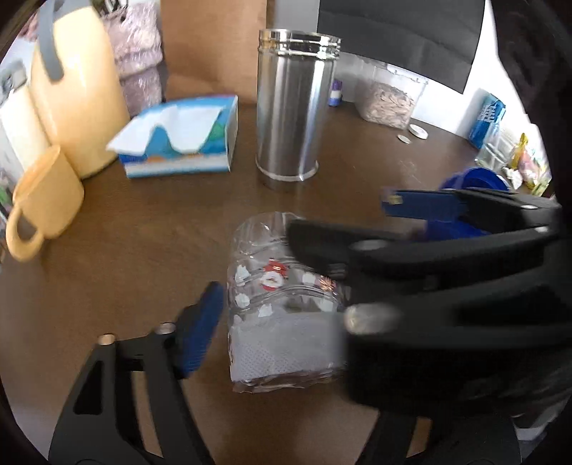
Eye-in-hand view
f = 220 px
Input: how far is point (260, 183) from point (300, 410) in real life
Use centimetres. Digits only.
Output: 20.2
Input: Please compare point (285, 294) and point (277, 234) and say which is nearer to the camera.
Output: point (285, 294)
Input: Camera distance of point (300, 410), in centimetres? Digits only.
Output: 10.5
